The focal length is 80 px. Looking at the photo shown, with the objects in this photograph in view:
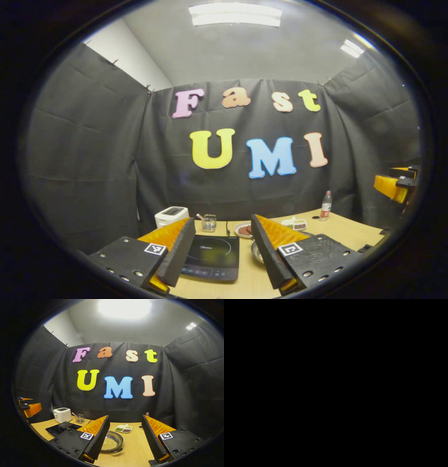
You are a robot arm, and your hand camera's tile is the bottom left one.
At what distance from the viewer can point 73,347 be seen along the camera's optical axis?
1167 millimetres

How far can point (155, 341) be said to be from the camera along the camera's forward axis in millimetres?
1905

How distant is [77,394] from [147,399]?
0.94 meters

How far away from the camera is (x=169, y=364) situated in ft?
2.86

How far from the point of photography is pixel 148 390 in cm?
87.2

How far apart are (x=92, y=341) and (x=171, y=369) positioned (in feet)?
8.88

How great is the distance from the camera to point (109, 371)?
102.0 centimetres

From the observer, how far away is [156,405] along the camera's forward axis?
2.681 feet

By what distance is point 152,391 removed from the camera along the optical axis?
860 millimetres

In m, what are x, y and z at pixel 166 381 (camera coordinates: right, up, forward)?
(0.743, 0.021, 0.822)

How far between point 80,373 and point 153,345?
1.37 meters

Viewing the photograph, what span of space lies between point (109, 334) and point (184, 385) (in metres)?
2.57

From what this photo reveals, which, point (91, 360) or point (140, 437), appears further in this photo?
point (91, 360)

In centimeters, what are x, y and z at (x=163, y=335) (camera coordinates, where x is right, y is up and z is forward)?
(152.8, 180.0, 152.4)

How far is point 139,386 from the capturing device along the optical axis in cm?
90.8

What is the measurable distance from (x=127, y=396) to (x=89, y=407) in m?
0.54

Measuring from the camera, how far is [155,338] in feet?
5.89

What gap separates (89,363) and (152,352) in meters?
1.03

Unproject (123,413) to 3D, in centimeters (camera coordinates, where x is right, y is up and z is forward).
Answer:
(13.5, -43.0, 86.0)

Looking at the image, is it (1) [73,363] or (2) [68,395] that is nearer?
(2) [68,395]

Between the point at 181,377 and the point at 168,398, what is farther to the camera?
the point at 168,398
